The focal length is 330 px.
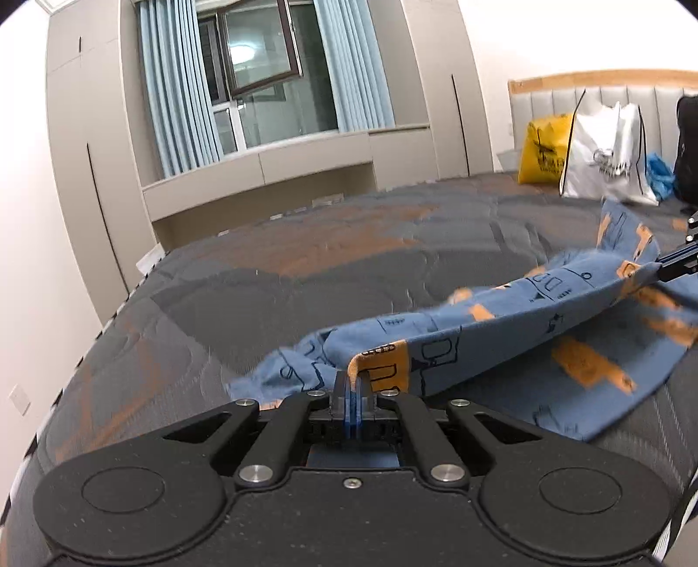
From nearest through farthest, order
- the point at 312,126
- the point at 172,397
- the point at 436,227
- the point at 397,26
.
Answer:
the point at 172,397, the point at 436,227, the point at 397,26, the point at 312,126

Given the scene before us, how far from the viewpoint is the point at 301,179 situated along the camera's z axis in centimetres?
211.0

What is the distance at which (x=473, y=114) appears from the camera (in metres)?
2.016

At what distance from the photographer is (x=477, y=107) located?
6.569ft

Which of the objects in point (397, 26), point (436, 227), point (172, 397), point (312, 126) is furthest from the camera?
point (312, 126)

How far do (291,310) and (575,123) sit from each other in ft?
3.206

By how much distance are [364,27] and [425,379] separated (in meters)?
2.823

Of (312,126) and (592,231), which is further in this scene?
(312,126)

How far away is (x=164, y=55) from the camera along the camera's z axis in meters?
1.482

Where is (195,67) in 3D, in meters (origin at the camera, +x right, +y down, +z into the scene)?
(-1.105, -1.617, 1.624)

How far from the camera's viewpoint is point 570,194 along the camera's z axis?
31.90 inches

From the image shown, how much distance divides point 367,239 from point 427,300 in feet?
1.134

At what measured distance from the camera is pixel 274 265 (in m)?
0.648

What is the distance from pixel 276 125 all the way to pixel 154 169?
1060mm

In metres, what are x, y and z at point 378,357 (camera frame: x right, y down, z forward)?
(0.012, 0.028, 0.156)

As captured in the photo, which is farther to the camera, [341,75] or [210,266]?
[341,75]

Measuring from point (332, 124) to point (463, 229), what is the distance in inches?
90.15

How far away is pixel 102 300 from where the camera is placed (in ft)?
4.988

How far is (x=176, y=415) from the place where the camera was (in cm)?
25.5

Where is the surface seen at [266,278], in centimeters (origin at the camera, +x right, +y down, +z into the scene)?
(-16.2, -4.0, 58.2)

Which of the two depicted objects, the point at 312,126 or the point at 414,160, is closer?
the point at 414,160

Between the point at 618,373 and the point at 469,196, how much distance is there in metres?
0.932

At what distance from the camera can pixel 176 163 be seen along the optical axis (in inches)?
71.84
